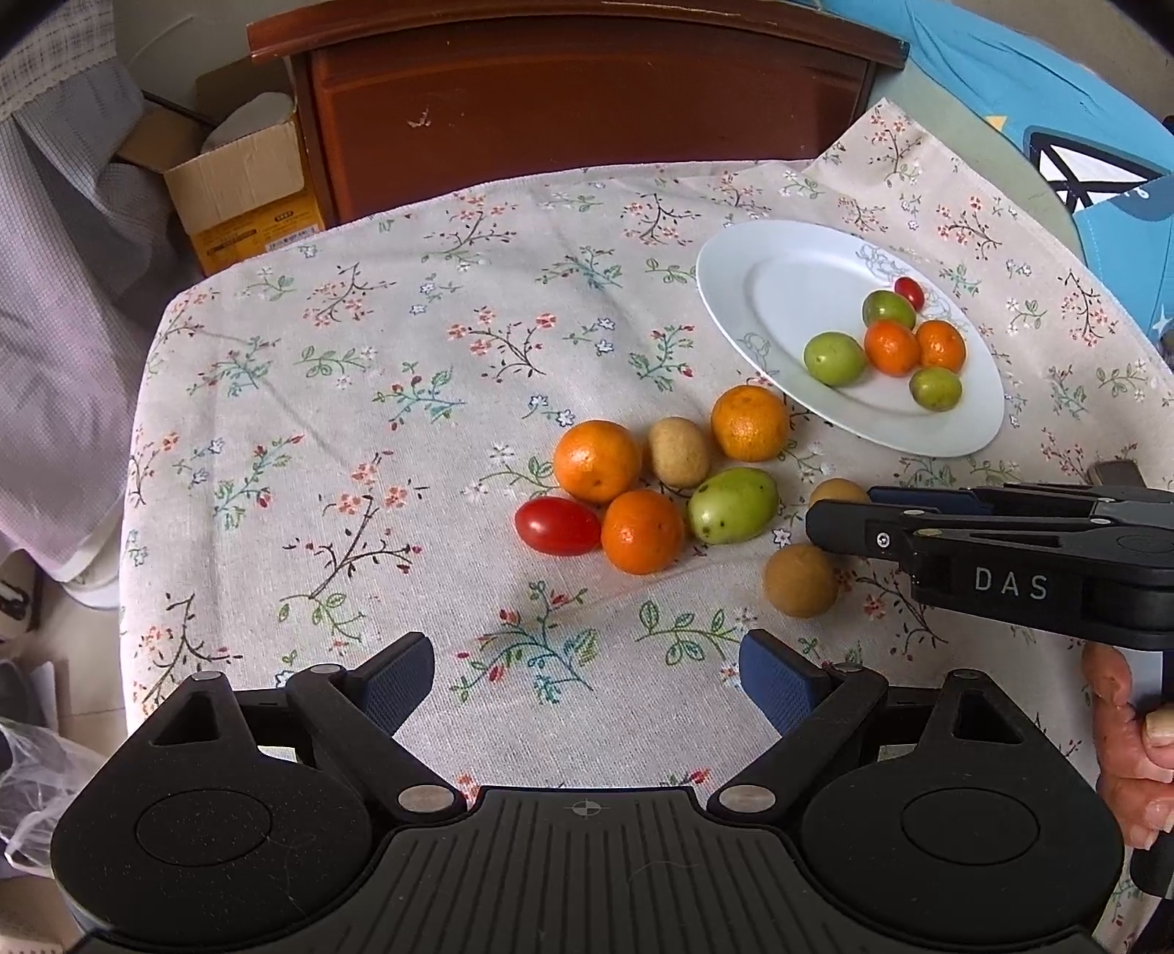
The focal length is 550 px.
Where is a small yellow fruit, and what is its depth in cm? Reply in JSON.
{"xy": [679, 448], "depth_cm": 20.8}
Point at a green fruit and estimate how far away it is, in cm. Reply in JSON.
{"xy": [735, 505], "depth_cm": 19.4}
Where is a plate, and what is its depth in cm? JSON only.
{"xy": [776, 282], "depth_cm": 30.0}
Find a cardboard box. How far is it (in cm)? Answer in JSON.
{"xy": [242, 200], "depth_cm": 34.7}
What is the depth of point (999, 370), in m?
0.291
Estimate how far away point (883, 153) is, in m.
0.341
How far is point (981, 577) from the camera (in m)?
0.108
